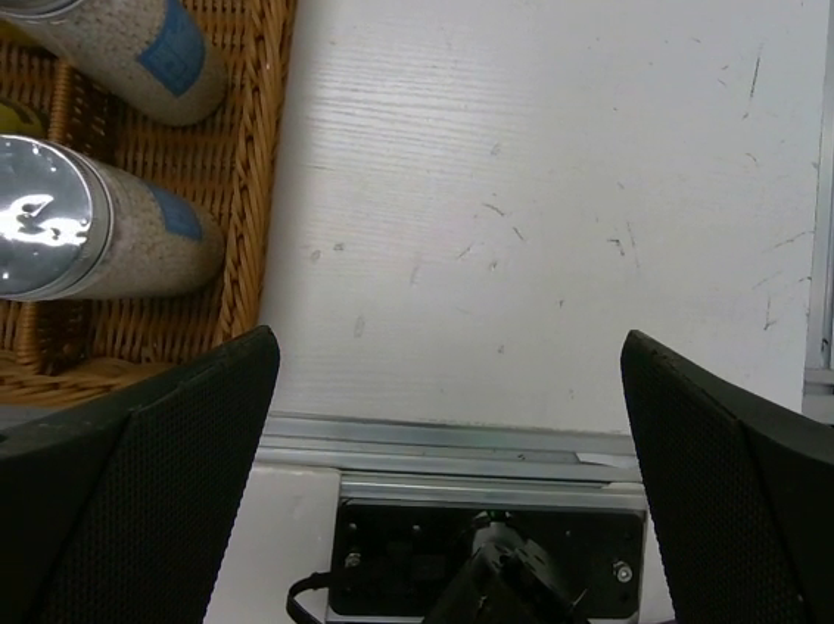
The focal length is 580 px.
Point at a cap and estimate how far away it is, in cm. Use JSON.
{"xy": [53, 200], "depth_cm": 19.6}
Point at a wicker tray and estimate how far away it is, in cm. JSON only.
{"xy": [69, 352], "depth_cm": 32.0}
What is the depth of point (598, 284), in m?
0.382
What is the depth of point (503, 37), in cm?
37.7
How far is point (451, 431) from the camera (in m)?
0.371
